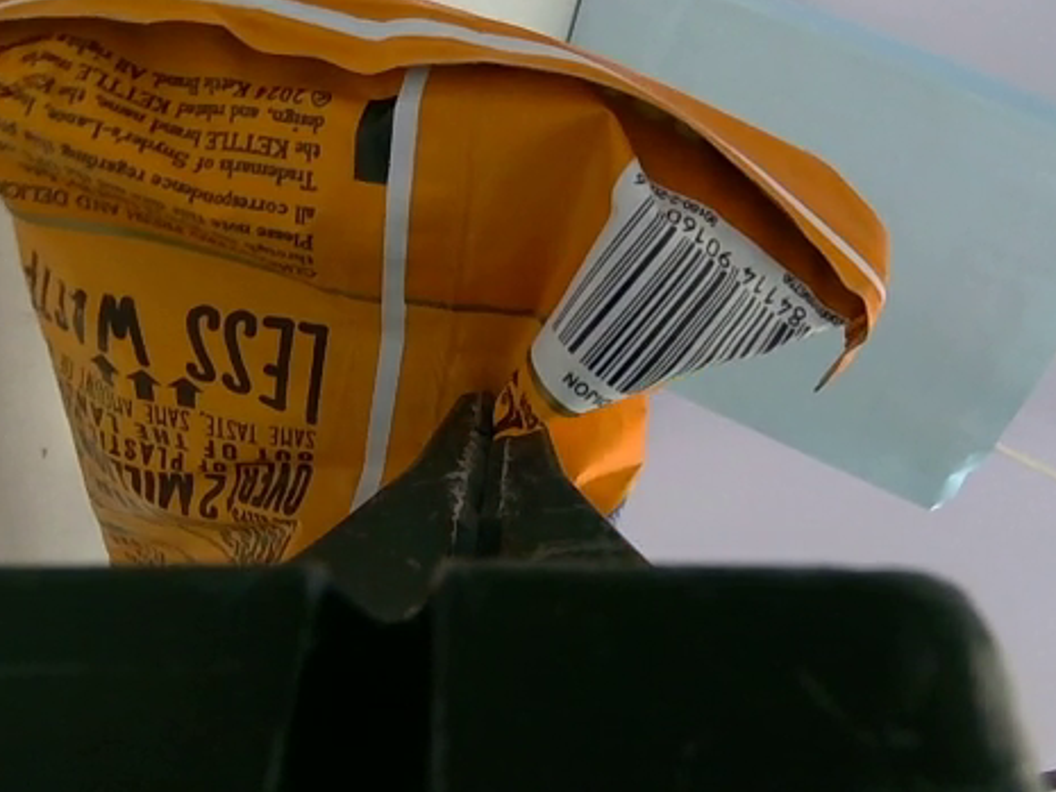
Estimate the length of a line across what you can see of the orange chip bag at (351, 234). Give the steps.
Actual size ≈ 12.9 cm
Edge pixels: (27, 282), (822, 165)
Apparent size = √((822 − 27)² + (282 − 165)²) = 804 px
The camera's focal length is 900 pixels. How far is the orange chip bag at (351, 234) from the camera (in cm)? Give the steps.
Depth = focal length × actual size / apparent size = 900 × 12.9 / 804 = 14.4 cm
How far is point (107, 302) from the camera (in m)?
0.144
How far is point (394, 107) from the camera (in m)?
0.129
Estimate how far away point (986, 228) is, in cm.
39.1
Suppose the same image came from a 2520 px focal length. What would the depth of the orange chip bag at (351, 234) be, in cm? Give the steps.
Depth = focal length × actual size / apparent size = 2520 × 12.9 / 804 = 40.4 cm
